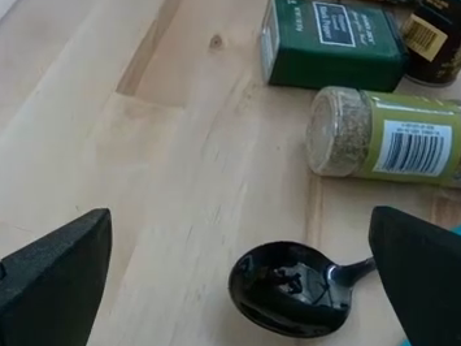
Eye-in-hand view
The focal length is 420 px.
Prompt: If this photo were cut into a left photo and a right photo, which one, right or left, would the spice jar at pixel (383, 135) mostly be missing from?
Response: left

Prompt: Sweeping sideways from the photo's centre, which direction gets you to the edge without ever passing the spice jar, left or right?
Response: left

